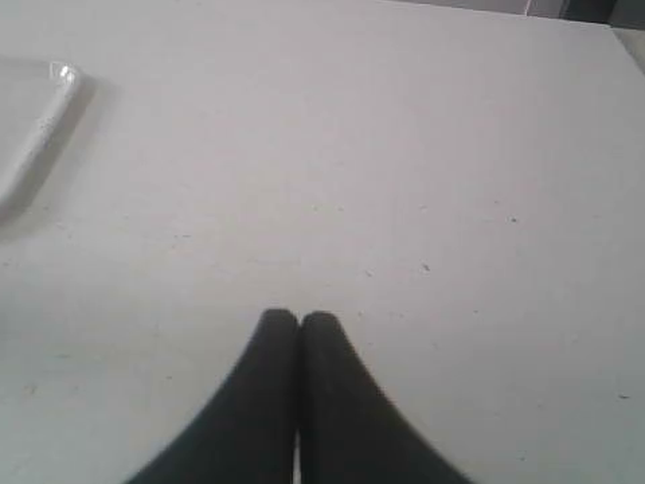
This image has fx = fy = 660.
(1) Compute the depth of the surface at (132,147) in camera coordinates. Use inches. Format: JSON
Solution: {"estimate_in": 16.8}
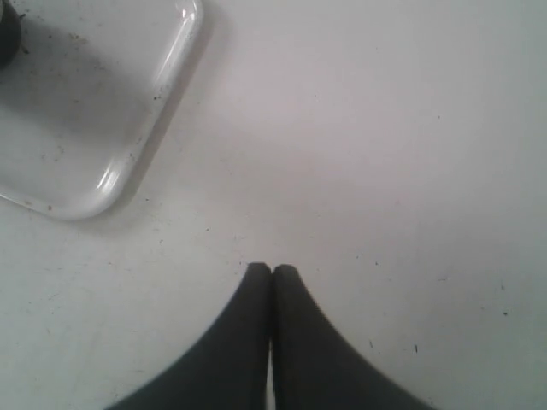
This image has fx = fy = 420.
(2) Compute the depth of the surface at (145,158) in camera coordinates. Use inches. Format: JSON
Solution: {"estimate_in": 11.6}
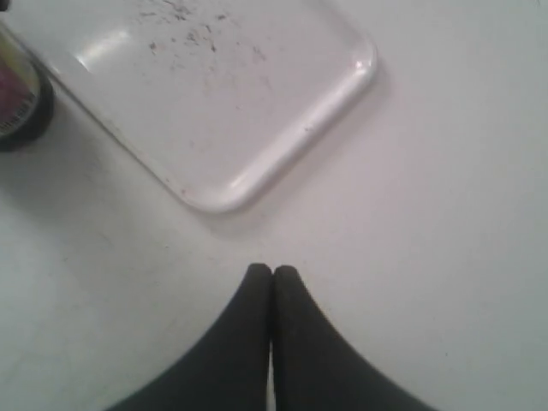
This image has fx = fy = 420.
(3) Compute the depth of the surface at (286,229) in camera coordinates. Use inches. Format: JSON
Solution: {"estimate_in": 11.9}
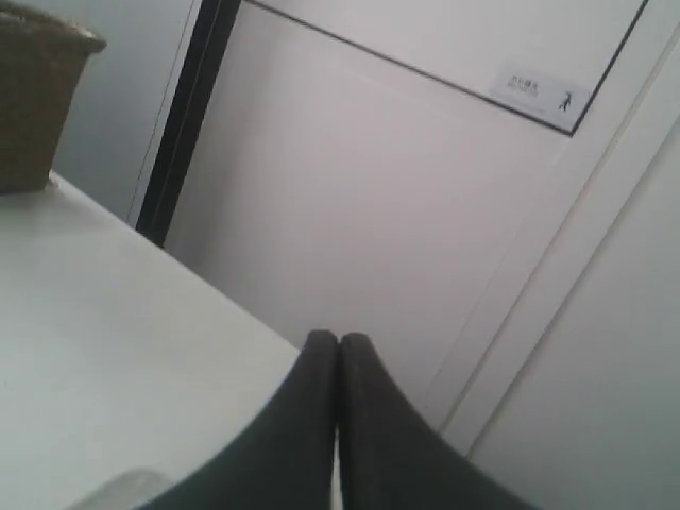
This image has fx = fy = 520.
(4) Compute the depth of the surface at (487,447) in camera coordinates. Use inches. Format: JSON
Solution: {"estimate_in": 40.2}
